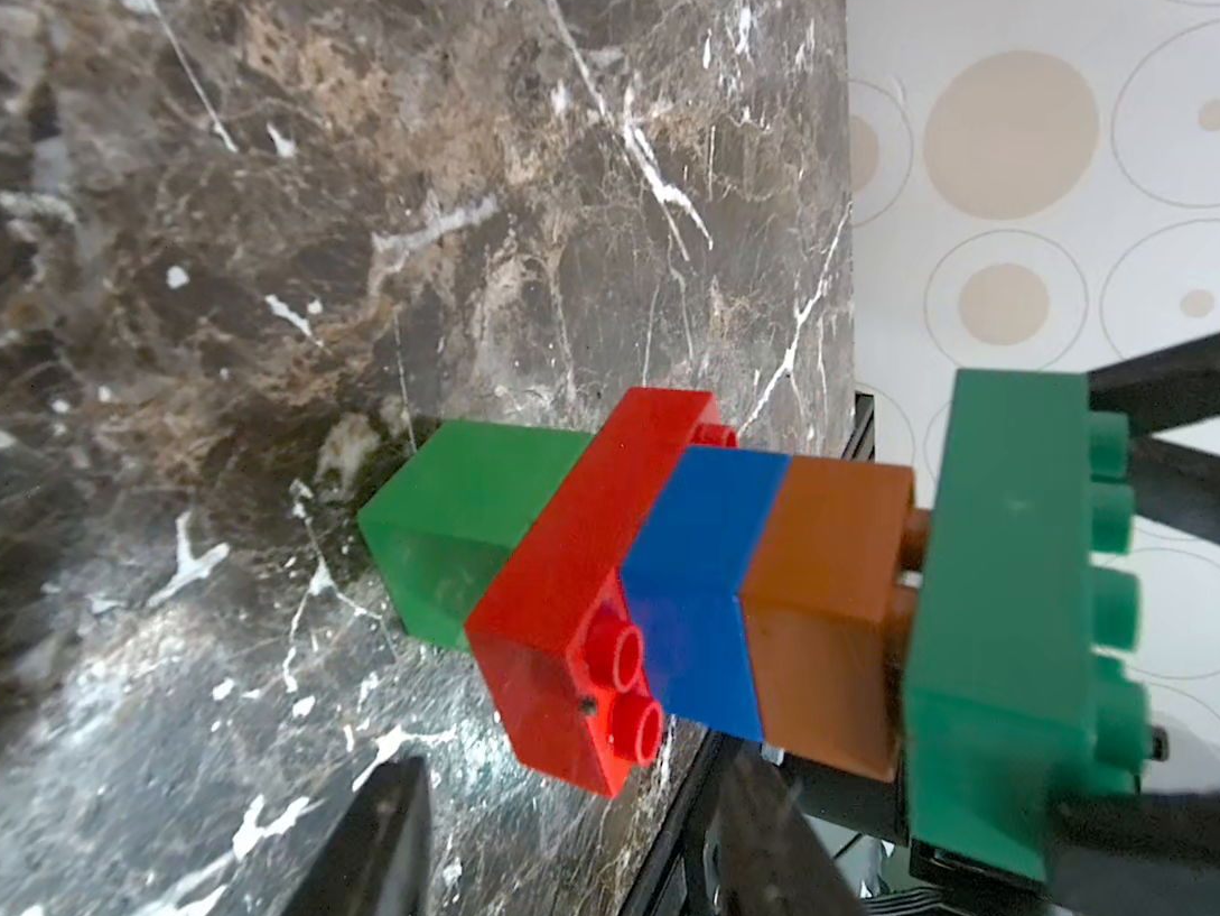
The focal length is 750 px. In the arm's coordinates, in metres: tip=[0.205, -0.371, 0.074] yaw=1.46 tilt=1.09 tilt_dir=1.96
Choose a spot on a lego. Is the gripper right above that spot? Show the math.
Lego: at (447, 520)
Going straight down, the gripper lands at: (245, 687)
Gap right in the picture ~ 0.027 m
Gap up in the picture ~ 0.024 m
Picture right, in the arm's axes = (cos(yaw), sin(yaw)) = (cos(1.46), sin(1.46)) = (0.111, 0.994)
Picture up, in the arm's axes = (-sin(yaw), cos(yaw)) = (-0.994, 0.111)
Move = gap right * picture right + gap up * picture up = 0.027 * (0.111, 0.994) + 0.024 * (-0.994, 0.111) = (-0.021, 0.030) m
New position = tip + move = (0.205, -0.371) + (-0.021, 0.030) = (0.184, -0.341) m
Distance to move = sqrt((-0.021)**2 + 0.030**2) = 0.037 m
Lined up (within 0.02 m)? 0.037 >= 0.02, so no
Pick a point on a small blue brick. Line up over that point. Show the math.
Small blue brick: at (694, 553)
Going straight down, the gripper lands at: (245, 687)
Gap right in the picture ~ 0.027 m
Gap up in the picture ~ 0.024 m
Picture right, in the arm's axes = (cos(yaw), sin(yaw)) = (cos(1.46), sin(1.46)) = (0.111, 0.994)
Picture up, in the arm's axes = (-sin(yaw), cos(yaw)) = (-0.994, 0.111)
Move = gap right * picture right + gap up * picture up = 0.027 * (0.111, 0.994) + 0.024 * (-0.994, 0.111) = (-0.021, 0.030) m
New position = tip + move = (0.205, -0.371) + (-0.021, 0.030) = (0.184, -0.341) m
Distance to move = sqrt((-0.021)**2 + 0.030**2) = 0.037 m
Lined up before moving (within 0.02 m)? 0.037 >= 0.02, so no
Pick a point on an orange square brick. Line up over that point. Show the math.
Orange square brick: at (828, 609)
Going straight down, the gripper lands at: (245, 687)
Gap right in the picture ~ 0.023 m
Gap up in the picture ~ 0.021 m
Picture right, in the arm's axes = (cos(yaw), sin(yaw)) = (cos(1.46), sin(1.46)) = (0.111, 0.994)
Picture up, in the arm's axes = (-sin(yaw), cos(yaw)) = (-0.994, 0.111)
Move = gap right * picture right + gap up * picture up = 0.023 * (0.111, 0.994) + 0.021 * (-0.994, 0.111) = (-0.018, 0.025) m
New position = tip + move = (0.205, -0.371) + (-0.018, 0.025) = (0.187, -0.346) m
Distance to move = sqrt((-0.018)**2 + 0.025**2) = 0.031 m
Lined up before moving (within 0.02 m)? 0.031 >= 0.02, so no
